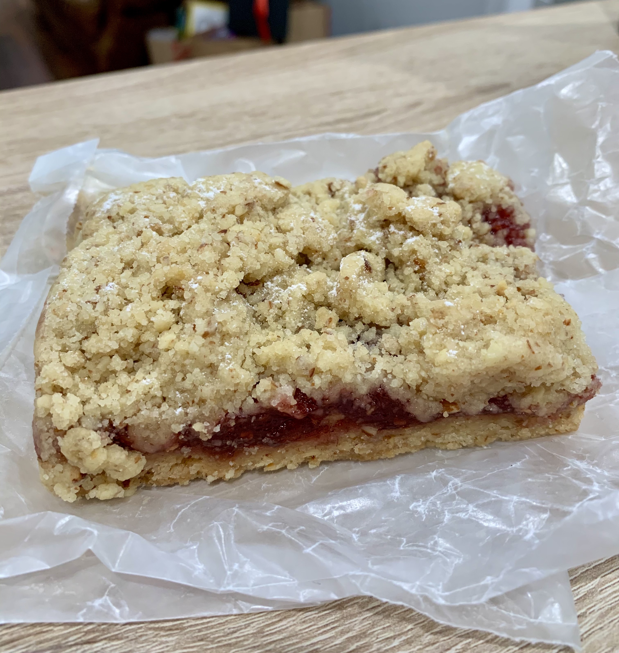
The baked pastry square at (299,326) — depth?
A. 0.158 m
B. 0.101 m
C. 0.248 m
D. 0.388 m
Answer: A
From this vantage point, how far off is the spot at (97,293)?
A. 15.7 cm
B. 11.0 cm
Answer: A
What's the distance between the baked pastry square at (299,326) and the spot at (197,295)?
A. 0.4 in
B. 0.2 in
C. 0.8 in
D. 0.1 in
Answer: C
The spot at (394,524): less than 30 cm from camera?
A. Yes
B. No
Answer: A
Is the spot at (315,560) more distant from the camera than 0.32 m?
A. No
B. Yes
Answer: A
